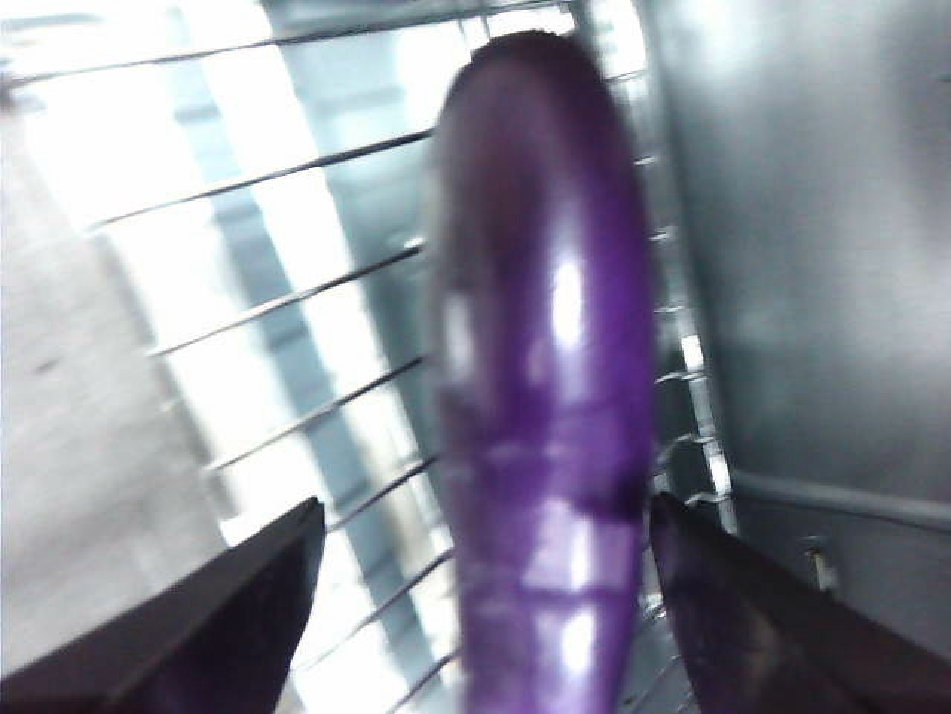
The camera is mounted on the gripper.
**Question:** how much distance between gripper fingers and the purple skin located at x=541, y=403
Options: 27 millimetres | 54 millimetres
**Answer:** 27 millimetres

